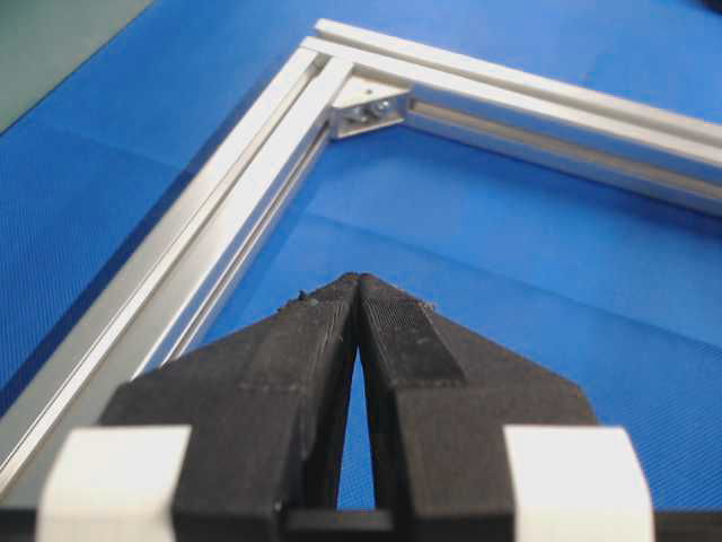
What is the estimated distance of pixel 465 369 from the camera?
0.082m

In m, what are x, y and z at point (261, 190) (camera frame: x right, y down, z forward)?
(-0.035, -0.031, 0.290)

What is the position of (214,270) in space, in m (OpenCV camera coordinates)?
(-0.049, 0.001, 0.262)

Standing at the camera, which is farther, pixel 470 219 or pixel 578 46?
pixel 578 46

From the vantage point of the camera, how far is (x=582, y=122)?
0.330 metres

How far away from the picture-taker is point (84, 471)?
0.064 metres

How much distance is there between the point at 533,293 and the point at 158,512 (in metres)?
0.250

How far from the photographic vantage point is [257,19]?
16.52 inches

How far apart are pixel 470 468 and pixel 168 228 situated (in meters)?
0.227

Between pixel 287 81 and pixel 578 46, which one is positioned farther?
pixel 578 46

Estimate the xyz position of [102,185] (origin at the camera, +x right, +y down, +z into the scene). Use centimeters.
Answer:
(-11.0, -3.6, 32.0)

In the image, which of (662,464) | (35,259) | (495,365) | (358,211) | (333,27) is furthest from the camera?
(333,27)

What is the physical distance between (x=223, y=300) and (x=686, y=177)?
0.715 feet

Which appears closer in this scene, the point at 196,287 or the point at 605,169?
the point at 196,287

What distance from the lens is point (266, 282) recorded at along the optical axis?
0.947 ft

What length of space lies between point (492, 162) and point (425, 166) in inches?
1.31

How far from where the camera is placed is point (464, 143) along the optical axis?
0.355 metres

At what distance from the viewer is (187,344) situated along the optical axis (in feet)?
0.844

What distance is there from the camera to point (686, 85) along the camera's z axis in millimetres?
402

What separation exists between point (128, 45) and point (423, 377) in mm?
365

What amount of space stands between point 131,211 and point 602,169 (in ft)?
0.707

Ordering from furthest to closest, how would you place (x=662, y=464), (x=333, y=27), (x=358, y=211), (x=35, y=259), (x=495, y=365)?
(x=333, y=27)
(x=358, y=211)
(x=35, y=259)
(x=662, y=464)
(x=495, y=365)

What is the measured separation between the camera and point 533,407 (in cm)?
7.2
